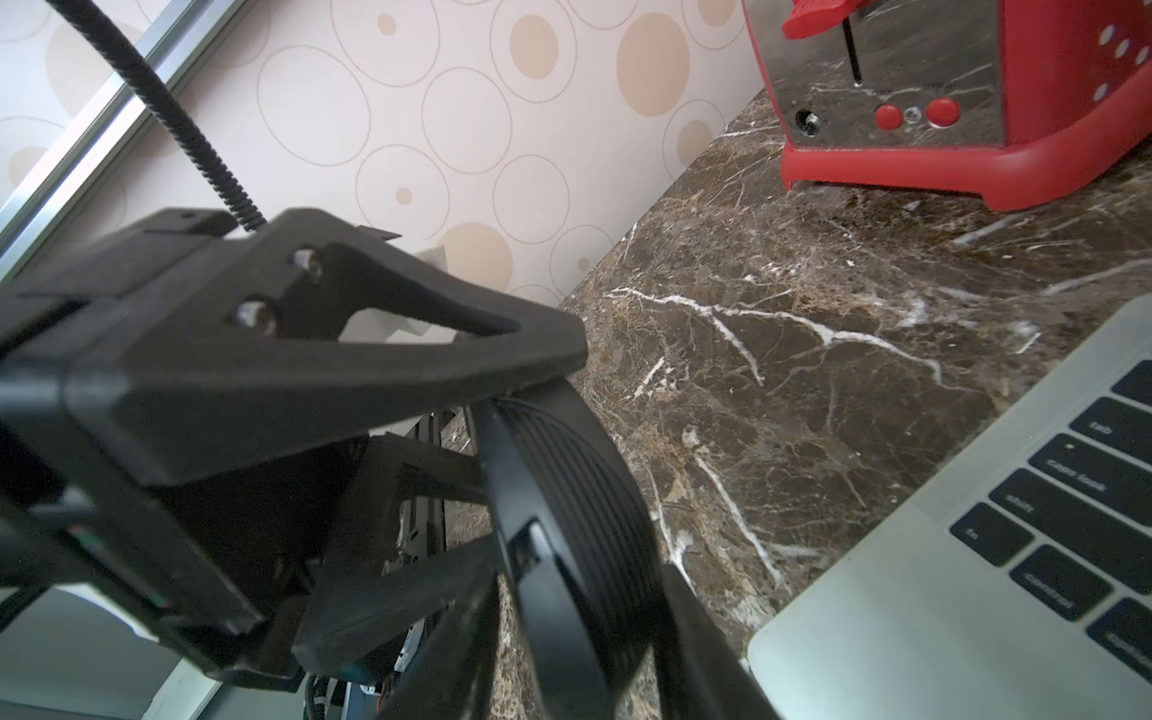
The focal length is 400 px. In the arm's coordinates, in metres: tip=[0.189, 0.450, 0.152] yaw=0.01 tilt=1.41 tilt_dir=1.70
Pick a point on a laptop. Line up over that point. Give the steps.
Laptop: at (981, 611)
Spot straight below the gripper: (576, 587)
Offset right in the image ≈ 0.079 m
Offset up in the image ≈ 0.017 m (as if seen from straight overhead; perspective puts the point's pixel below the landing spot)
Image right, in the arm's axes = (cos(yaw), sin(yaw)) = (cos(0.01), sin(0.01)) = (1.000, 0.010)
Image up, in the arm's axes = (-sin(yaw), cos(yaw)) = (-0.010, 1.000)
Move = offset right * image right + offset up * image up = 0.079 * (1.000, 0.010) + 0.017 * (-0.010, 1.000) = (0.079, 0.018) m
Goal = tip + move = (0.189, 0.450) + (0.079, 0.018) = (0.268, 0.468) m
Distance to move = sqrt(0.079^2 + 0.018^2) = 0.081 m
Lined up to begin with (within 0.02 m)? 0.081 >= 0.02, so no
